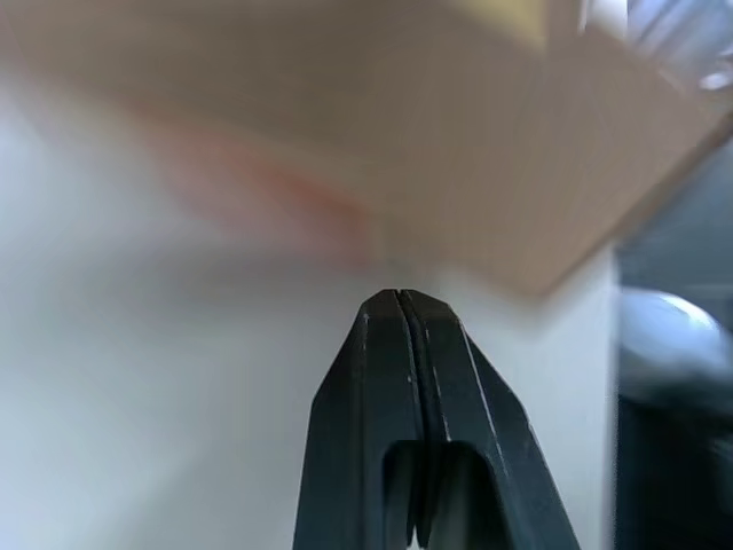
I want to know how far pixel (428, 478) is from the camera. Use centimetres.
About 6.1cm.
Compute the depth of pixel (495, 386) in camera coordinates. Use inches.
About 2.6in.
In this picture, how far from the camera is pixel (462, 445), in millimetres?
About 57mm.
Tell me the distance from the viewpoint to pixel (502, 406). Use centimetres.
About 6.4cm.
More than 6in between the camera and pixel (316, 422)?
No.
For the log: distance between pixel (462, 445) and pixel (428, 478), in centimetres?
About 0.8cm.
